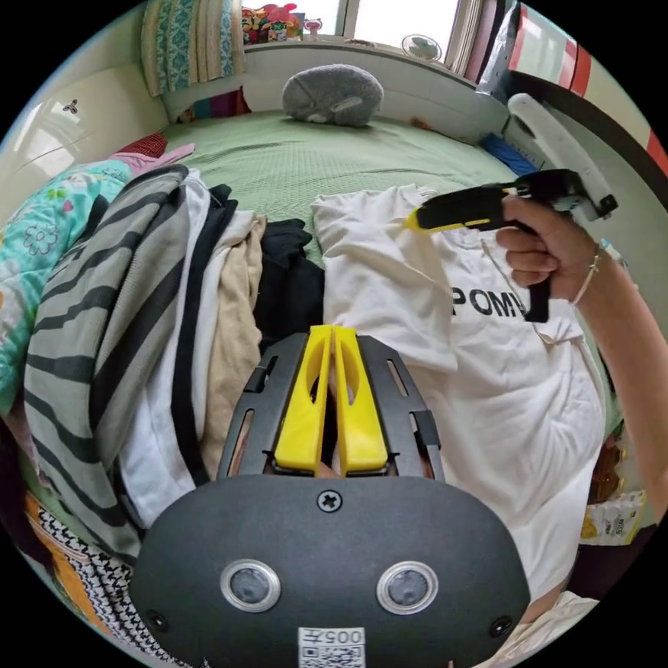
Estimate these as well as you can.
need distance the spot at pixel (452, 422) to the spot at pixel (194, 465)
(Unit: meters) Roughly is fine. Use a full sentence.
Measured in 3D, the distance from the spot at pixel (452, 422) to the spot at pixel (194, 465) is 0.22 meters.
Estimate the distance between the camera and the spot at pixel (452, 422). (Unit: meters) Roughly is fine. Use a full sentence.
Along the camera's viewing axis, the spot at pixel (452, 422) is 0.18 meters out.
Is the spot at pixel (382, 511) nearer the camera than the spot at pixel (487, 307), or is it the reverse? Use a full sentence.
Between the spot at pixel (382, 511) and the spot at pixel (487, 307), the one closer to the camera is the spot at pixel (382, 511).
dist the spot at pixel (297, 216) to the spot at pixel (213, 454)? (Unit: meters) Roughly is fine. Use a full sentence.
A string stretched from the spot at pixel (297, 216) to the spot at pixel (213, 454) would measure 0.29 meters.
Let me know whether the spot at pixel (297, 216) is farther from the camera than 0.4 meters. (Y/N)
N
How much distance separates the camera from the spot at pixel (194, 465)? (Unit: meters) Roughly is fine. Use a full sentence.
Judging by eye, the spot at pixel (194, 465) is 0.08 meters from the camera.
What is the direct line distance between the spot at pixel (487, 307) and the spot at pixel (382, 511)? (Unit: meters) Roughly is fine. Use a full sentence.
A straight line from the spot at pixel (487, 307) to the spot at pixel (382, 511) would be 0.30 meters long.
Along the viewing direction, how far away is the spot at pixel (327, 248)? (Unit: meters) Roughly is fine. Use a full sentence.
The range from the camera to the spot at pixel (327, 248) is 0.23 meters.
